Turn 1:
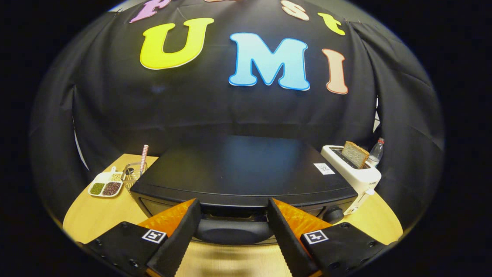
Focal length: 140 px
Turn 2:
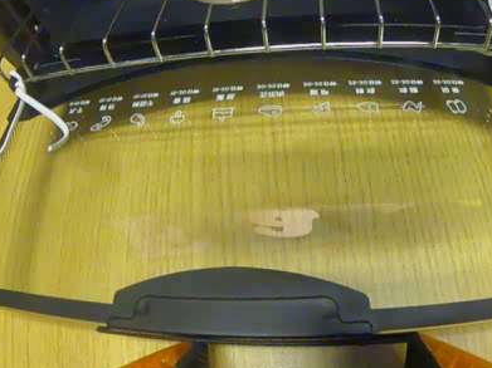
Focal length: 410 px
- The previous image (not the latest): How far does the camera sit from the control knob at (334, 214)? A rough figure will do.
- 6 inches.
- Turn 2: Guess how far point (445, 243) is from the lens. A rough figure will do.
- 6 inches.
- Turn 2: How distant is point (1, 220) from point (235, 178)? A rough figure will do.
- 5 inches.
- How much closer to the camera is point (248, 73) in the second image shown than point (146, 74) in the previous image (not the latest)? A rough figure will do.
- 7 inches.
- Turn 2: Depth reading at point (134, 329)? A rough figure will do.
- 6 inches.
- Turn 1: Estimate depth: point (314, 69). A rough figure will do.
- 21 inches.
